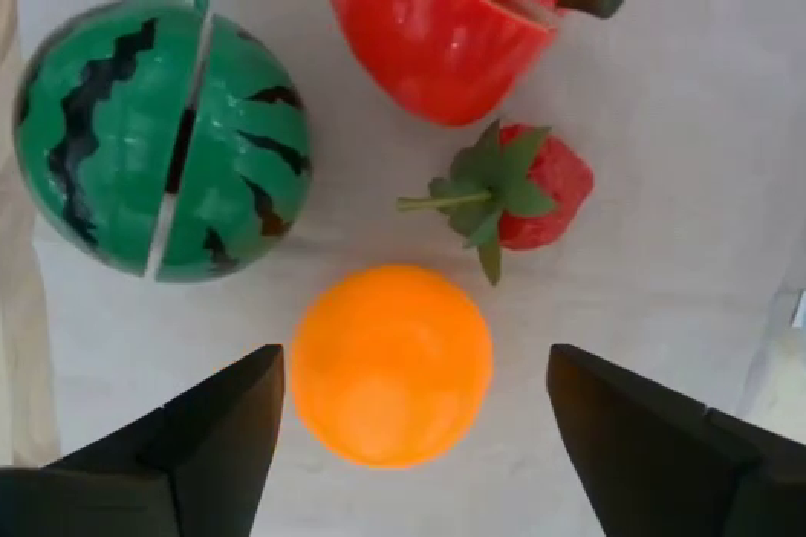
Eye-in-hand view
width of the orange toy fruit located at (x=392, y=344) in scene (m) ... 0.05
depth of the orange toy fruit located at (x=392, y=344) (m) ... 0.12
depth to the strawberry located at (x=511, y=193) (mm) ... 117
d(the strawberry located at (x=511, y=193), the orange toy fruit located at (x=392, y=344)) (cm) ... 5
